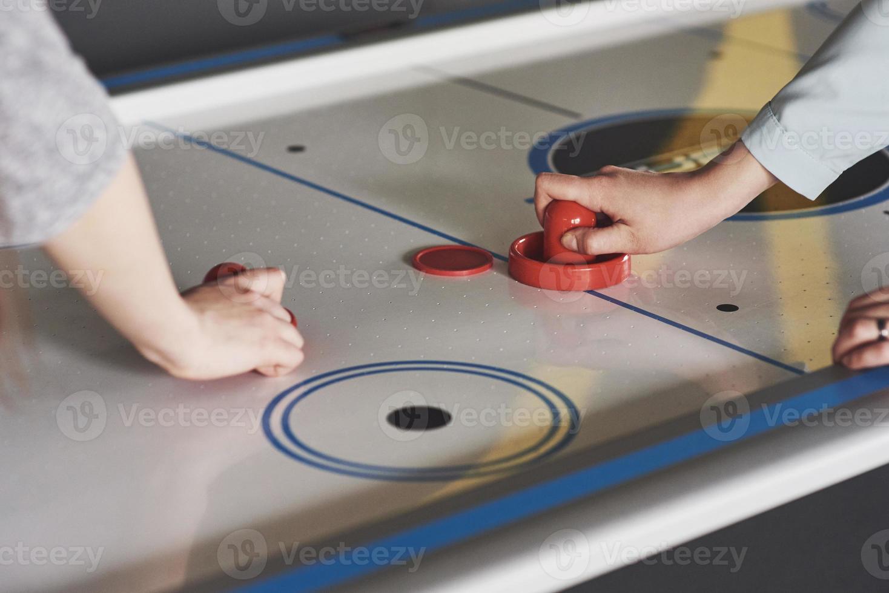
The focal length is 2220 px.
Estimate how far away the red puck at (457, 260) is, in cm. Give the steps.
Opposite edges: (411, 260), (493, 260)
True span: about 6.7 cm
Span in pixels = 493 - 411 = 82 px
Depth = focal length * true span / span in pixels = 2220 * 6.7 / 82 = 181.4 cm
